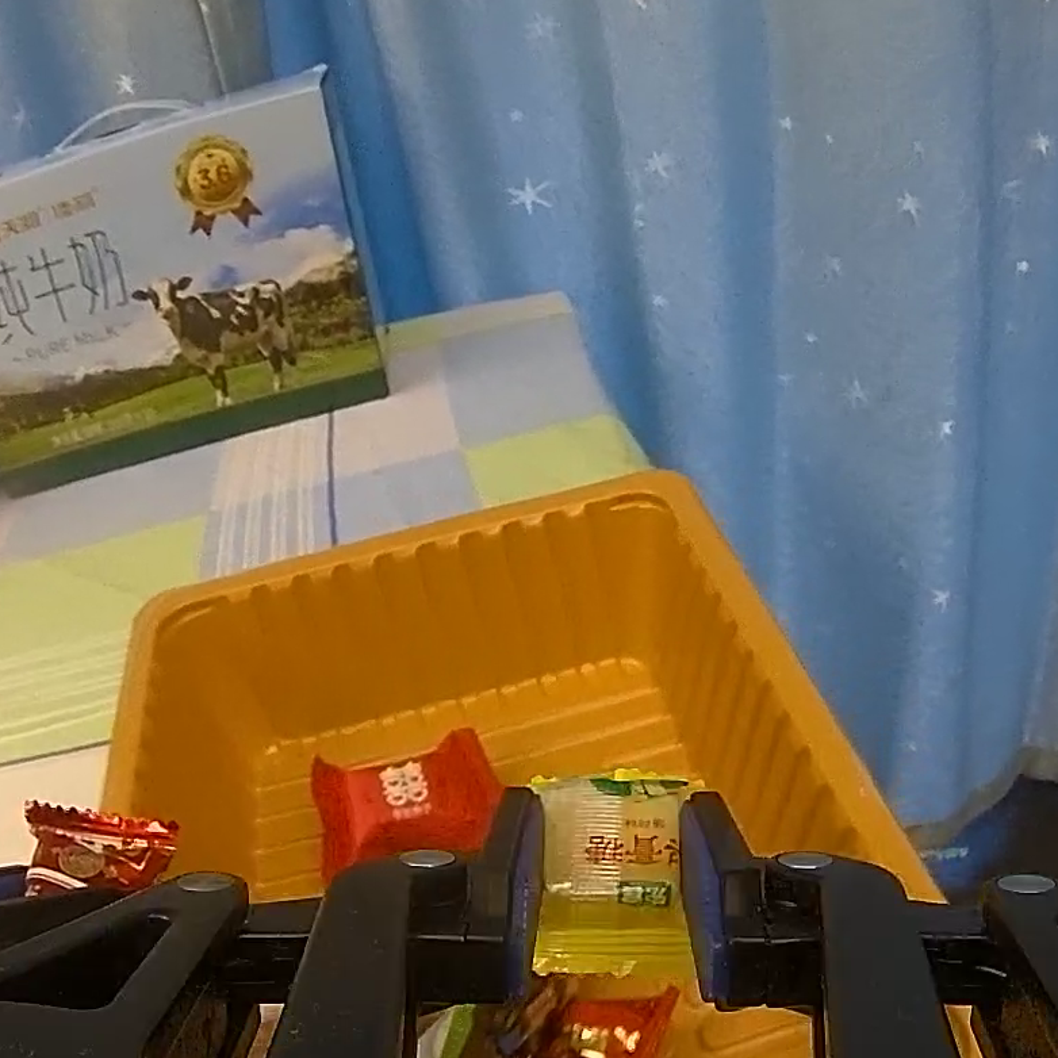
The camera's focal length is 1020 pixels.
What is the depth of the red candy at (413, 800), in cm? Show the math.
Real size ~ 6.0 cm
Opposite edges: (320, 819), (498, 783)
Apparent size = sqrt((498 - 320)**2 + (819 - 783)**2) = 182 px
Distance from the camera = focal length * real size / apparent size = 1020 * 6.0 / 182 = 33.6 cm
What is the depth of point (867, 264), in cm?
73.7
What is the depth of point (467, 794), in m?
0.323
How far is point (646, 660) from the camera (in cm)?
39.1
